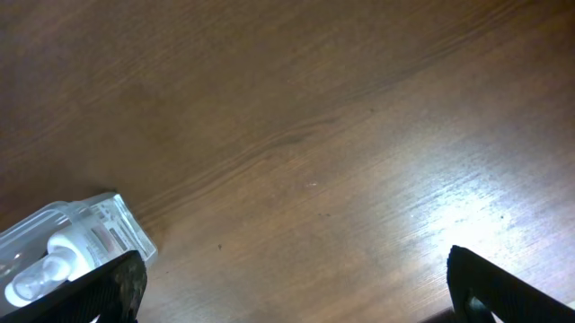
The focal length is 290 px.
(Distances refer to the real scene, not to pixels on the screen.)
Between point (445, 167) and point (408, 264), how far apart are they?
0.14m

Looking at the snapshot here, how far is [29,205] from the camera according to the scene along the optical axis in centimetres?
40.1

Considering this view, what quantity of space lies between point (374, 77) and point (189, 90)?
23.2 centimetres

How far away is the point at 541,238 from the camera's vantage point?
0.39 metres

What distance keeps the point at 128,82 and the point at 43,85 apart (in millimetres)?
113

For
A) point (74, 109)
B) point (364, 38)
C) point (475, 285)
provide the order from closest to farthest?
point (475, 285) → point (364, 38) → point (74, 109)

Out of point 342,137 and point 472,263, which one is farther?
point 342,137

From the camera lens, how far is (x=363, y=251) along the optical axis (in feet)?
1.30

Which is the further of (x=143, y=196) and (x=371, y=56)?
(x=143, y=196)

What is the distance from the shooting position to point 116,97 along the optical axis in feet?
1.22

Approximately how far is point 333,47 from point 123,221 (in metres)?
0.34

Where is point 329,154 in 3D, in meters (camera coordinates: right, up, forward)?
(0.057, 0.007, 0.377)

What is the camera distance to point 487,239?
15.30 inches

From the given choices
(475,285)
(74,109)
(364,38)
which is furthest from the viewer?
(74,109)

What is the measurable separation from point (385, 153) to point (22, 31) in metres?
0.49

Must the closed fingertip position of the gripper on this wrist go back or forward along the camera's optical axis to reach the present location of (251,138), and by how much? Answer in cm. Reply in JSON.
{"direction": "forward", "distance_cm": 28.2}

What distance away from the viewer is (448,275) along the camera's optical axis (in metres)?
0.09

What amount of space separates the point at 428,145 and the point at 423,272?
6.91 inches

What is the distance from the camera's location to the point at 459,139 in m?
0.37

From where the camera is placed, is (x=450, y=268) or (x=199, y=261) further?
(x=199, y=261)

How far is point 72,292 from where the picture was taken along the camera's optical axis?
0.06m

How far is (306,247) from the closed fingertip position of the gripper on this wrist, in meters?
0.32

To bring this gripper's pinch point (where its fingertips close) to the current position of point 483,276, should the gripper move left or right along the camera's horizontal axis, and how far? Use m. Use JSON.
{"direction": "right", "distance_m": 0.050}

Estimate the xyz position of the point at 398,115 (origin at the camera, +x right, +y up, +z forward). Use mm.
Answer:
(143, 57, 366)

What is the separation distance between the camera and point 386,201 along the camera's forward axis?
38.4 cm

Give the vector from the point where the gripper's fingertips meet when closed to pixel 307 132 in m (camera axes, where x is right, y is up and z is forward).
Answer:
(0.029, 0.071, 0.278)

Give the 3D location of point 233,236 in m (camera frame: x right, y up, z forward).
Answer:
(-0.071, -0.104, 0.399)
